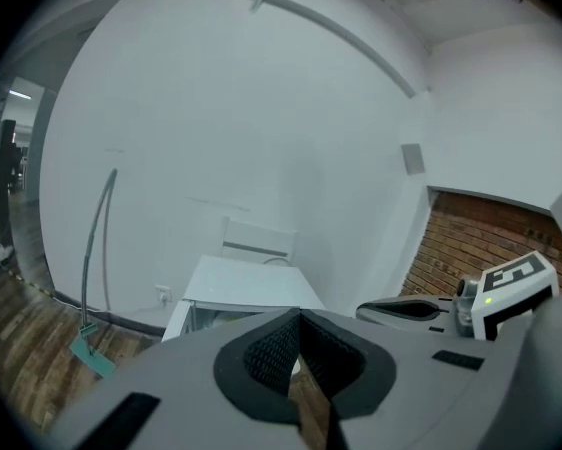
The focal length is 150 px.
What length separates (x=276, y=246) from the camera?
0.704 m

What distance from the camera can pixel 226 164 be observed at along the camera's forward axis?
1.955 ft

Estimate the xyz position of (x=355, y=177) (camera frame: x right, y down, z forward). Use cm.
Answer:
(40.1, -26.6, 75.0)

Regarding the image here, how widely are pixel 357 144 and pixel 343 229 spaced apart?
0.481m

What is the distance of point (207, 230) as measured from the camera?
0.636m

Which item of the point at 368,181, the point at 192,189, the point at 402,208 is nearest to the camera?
the point at 192,189

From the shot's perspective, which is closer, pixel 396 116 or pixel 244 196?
pixel 244 196

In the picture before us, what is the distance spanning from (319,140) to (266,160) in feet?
0.902

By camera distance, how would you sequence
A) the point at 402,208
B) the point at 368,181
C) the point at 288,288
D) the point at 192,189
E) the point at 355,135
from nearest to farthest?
the point at 288,288, the point at 192,189, the point at 355,135, the point at 368,181, the point at 402,208

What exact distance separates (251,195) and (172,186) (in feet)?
1.105

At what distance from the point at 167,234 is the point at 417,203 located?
1418 millimetres

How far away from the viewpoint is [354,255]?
2.864 ft

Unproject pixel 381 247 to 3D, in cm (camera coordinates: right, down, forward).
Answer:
(71.5, 15.5, 93.1)

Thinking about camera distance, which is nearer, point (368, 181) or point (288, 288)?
point (288, 288)

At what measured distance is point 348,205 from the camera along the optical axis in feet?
2.550

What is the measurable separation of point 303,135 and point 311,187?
246 mm

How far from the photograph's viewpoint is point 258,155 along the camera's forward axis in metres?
0.618

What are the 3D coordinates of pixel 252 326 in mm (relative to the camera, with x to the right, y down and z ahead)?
(-18, 59, 78)

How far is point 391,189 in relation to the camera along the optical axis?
83.8 centimetres

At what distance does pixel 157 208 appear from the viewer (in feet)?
1.843

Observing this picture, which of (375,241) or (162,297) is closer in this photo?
(162,297)

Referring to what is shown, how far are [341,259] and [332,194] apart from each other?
15.69 inches

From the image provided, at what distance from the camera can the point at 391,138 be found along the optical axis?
75.4cm
